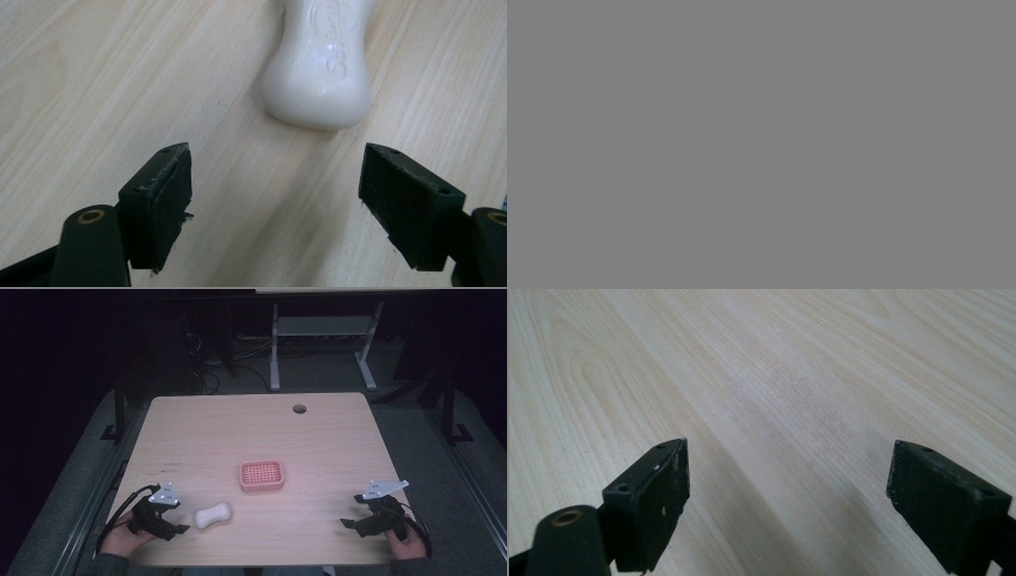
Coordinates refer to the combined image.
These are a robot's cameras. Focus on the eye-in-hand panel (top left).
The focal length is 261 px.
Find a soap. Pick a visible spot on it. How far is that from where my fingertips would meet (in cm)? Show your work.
Where the fingertips would meet: pixel (276, 161), depth ≈ 11.4 cm
Soap: pixel (321, 66), depth ≈ 11.4 cm
Ahead = object depth - fingertip depth = 11.4 - 11.4 = 0.0 cm
Right of the fingertips ≈ 2.0 cm
Down from the fingertips ≈ -4.1 cm
Total distance = sqrt(ahead^2 + right^2 + down^2) = sqrt(0.0^2 + 2.0^2 + (-4.1)^2) = 4.6 cm
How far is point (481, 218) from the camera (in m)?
0.061
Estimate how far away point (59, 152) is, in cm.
13.9
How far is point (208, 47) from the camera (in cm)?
15.1
